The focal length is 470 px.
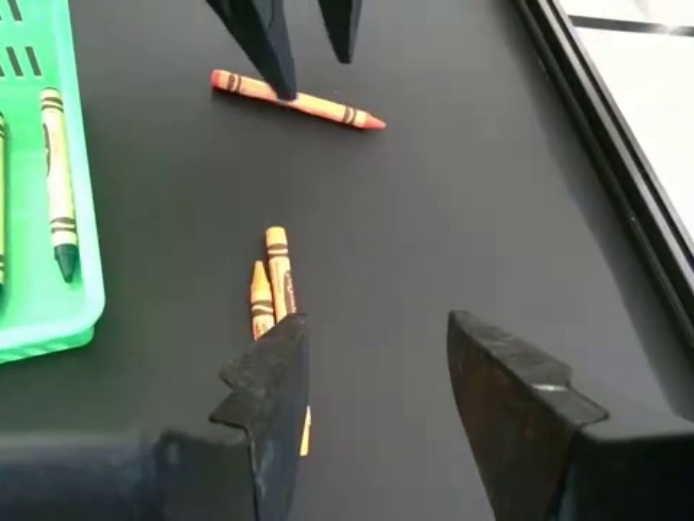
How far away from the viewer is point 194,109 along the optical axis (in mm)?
229

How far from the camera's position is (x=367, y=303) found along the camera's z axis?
210 mm

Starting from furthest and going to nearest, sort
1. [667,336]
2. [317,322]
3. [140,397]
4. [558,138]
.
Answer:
1. [558,138]
2. [667,336]
3. [317,322]
4. [140,397]

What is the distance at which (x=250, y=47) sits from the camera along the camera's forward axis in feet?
0.643

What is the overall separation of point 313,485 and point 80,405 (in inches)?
3.46

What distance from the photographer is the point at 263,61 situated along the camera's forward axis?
7.93 inches

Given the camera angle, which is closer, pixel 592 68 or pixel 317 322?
pixel 317 322

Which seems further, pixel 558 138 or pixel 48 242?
pixel 558 138

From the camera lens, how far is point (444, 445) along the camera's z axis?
0.630 ft

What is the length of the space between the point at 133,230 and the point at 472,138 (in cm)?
18.8

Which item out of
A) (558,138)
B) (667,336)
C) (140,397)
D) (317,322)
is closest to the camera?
(140,397)

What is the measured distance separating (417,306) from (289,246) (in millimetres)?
64

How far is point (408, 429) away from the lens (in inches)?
7.51

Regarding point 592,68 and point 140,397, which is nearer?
point 140,397

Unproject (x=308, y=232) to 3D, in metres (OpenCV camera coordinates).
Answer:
(-0.018, -0.013, 0.217)

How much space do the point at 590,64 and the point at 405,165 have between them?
0.152m

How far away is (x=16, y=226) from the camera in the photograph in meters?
0.180

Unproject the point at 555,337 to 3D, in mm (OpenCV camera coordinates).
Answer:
(100, 37, 229)

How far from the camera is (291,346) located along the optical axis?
8.8cm

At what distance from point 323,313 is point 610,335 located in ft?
0.483

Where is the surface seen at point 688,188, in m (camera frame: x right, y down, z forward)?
(1.207, -0.253, 1.681)

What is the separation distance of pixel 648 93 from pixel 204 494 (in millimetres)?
2297

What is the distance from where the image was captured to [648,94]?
1.871 meters
